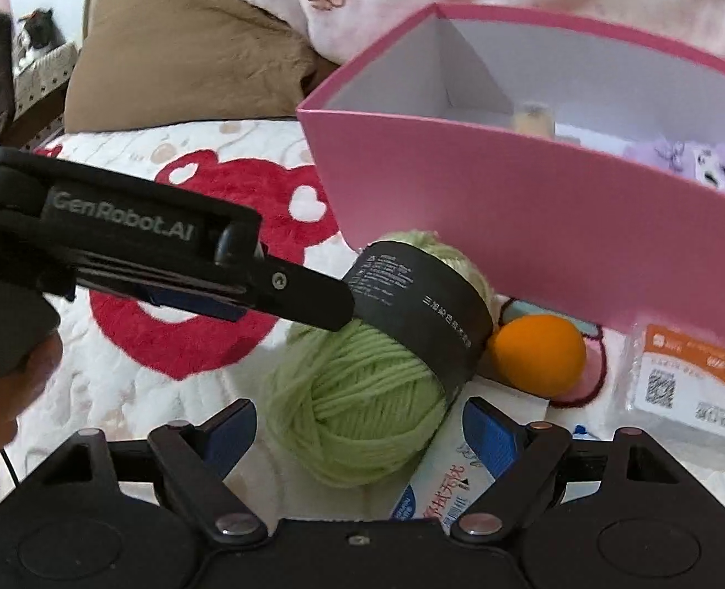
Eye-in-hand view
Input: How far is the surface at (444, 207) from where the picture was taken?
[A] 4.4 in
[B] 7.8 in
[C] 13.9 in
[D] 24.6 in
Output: B
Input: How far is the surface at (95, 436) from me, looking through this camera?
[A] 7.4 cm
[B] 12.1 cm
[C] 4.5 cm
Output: A
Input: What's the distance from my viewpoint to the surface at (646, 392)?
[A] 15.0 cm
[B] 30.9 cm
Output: A
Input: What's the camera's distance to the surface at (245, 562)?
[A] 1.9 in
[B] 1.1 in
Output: A
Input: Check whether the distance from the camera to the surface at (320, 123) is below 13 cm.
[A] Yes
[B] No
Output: B
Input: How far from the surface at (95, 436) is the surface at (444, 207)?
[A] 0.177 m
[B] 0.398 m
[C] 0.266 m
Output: A
